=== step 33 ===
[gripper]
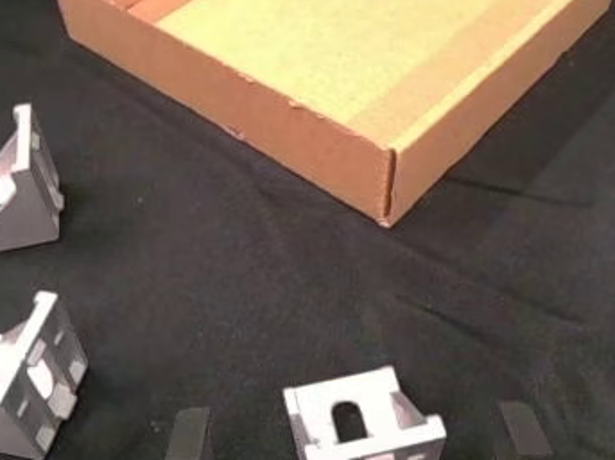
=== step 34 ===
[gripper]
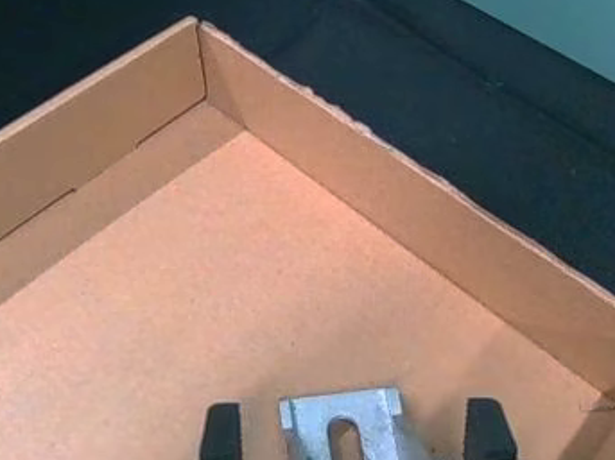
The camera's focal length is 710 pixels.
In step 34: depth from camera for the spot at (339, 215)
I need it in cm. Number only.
25.7

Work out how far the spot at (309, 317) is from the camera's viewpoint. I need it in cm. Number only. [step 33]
24.7

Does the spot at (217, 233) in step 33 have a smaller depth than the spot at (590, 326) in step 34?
No

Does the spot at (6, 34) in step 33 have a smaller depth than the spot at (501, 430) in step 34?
No

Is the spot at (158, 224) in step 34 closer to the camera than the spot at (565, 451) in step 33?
No

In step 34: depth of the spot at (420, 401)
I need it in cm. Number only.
21.9

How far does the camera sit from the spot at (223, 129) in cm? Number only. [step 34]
27.9

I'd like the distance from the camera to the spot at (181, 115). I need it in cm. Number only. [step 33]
31.3

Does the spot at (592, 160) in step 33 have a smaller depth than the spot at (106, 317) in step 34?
No

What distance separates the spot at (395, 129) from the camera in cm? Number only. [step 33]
30.4

